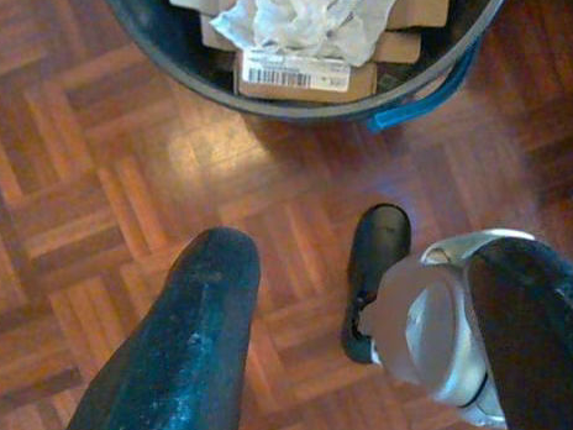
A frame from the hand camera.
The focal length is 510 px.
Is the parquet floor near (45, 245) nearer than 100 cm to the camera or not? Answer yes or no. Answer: yes
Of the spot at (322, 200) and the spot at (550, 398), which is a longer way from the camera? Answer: the spot at (322, 200)
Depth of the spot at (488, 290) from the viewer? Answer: ~9.4 cm
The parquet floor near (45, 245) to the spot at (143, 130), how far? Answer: ~19.9 cm
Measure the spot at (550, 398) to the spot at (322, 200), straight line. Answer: ~56.5 cm
